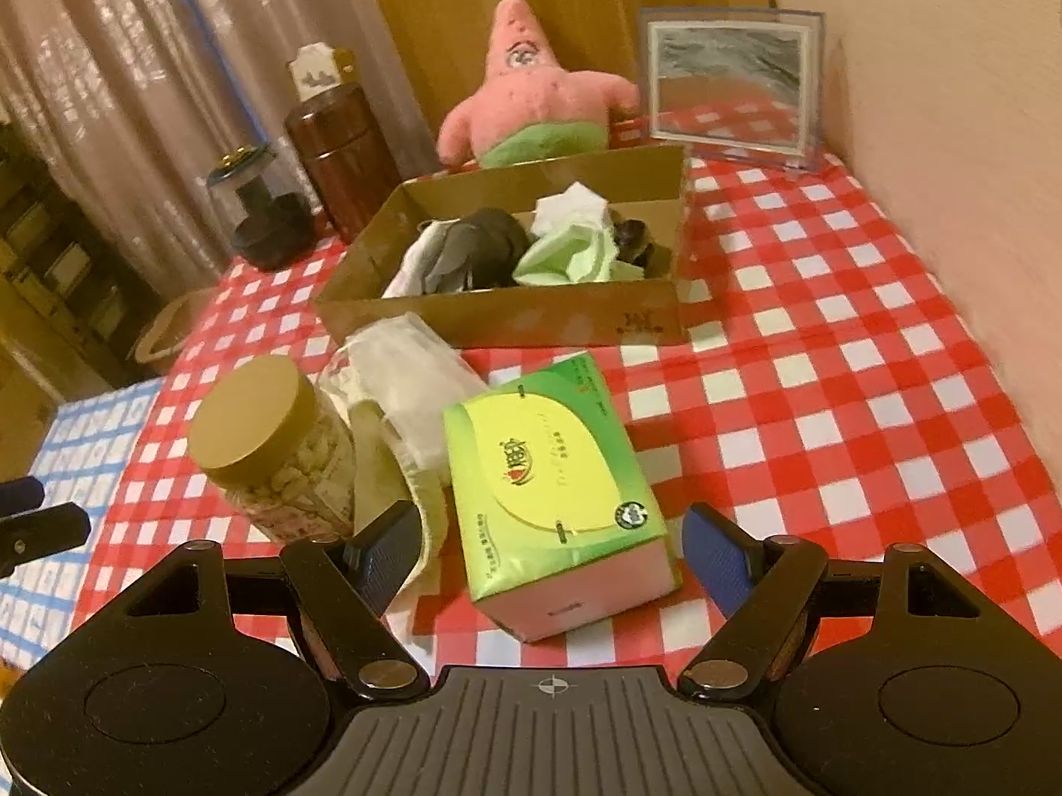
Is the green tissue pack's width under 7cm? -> no
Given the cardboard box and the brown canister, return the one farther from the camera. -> The brown canister, by depth.
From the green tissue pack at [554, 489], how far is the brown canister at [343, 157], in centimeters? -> Straight line: 52.2cm.
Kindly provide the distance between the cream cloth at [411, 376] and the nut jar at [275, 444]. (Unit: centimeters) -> Roughly 12.4cm in a straight line.
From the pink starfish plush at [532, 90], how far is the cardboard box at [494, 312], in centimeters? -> About 28.9cm, straight-line.
